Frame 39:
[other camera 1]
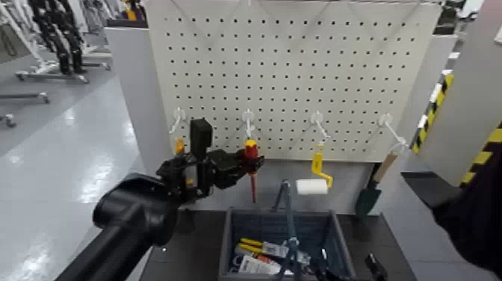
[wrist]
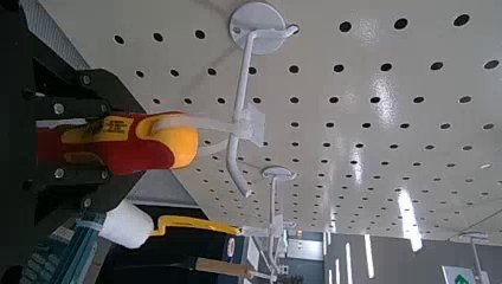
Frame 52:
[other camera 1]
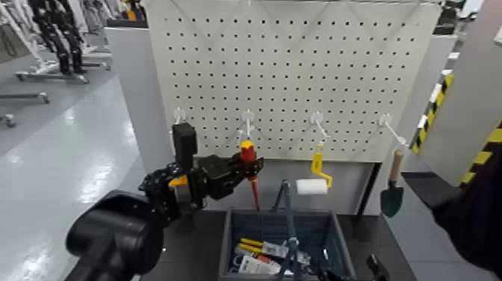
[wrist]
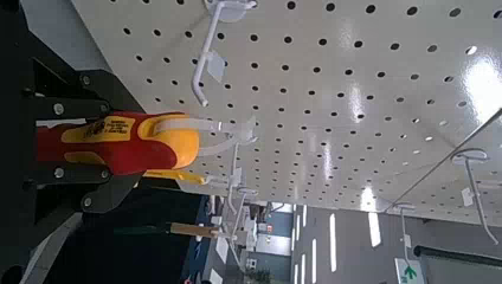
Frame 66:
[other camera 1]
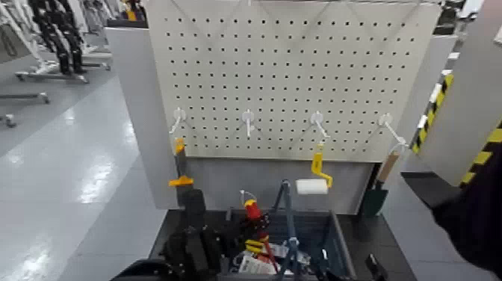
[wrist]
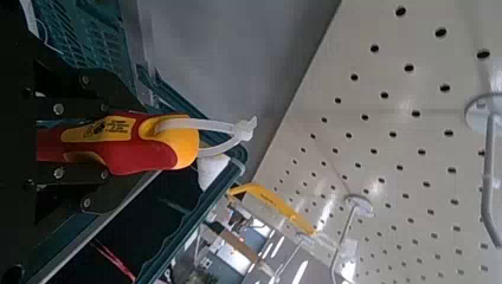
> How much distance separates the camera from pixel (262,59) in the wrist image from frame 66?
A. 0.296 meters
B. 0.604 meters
A.
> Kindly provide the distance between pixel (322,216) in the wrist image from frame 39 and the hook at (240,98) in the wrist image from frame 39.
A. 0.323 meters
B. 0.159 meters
A.
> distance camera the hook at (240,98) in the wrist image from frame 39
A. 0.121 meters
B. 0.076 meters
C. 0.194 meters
A.
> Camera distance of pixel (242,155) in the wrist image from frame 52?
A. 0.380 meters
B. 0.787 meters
A.
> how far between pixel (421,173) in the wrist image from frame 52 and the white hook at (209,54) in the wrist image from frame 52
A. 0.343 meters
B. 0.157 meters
A.
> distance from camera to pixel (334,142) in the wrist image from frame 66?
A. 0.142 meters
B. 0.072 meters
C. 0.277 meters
C.
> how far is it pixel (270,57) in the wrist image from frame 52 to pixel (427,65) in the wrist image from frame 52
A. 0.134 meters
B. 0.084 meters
A.
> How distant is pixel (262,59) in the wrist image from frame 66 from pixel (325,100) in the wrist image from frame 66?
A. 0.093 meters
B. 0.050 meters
A.
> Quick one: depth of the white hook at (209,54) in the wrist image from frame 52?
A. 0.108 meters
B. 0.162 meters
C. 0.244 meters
B.
